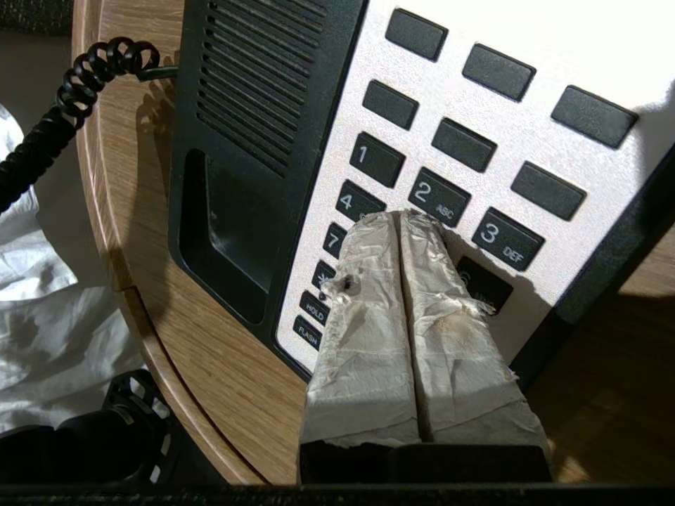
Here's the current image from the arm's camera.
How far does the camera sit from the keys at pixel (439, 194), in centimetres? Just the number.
11.1
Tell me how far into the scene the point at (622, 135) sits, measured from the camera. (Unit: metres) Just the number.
0.083
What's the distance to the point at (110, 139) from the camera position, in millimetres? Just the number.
255
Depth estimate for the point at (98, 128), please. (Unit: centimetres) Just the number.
25.8
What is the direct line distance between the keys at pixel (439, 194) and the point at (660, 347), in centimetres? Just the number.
7.8
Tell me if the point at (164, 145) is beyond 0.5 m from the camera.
no
